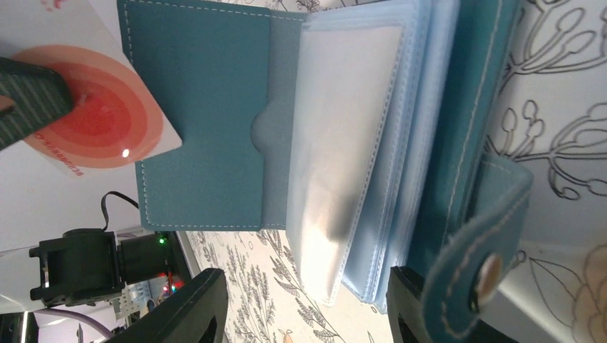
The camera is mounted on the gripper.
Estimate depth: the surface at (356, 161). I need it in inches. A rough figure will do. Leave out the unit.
4

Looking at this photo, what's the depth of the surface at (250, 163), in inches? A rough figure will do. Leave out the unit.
6

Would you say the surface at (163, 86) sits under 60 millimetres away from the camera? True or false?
False.

